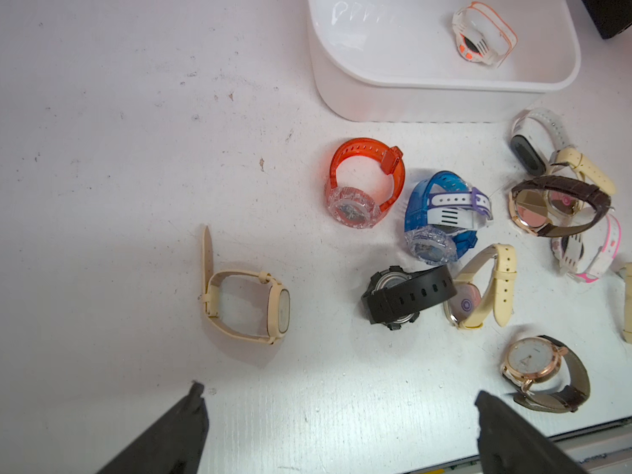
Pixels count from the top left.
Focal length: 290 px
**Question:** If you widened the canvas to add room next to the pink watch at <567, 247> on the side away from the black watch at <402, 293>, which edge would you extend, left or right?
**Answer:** right

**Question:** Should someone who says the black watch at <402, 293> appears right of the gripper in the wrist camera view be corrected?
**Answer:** no

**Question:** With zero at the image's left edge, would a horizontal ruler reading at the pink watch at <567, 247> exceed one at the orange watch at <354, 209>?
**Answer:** yes

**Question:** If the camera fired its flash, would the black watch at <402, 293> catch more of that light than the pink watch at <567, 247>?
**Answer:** yes

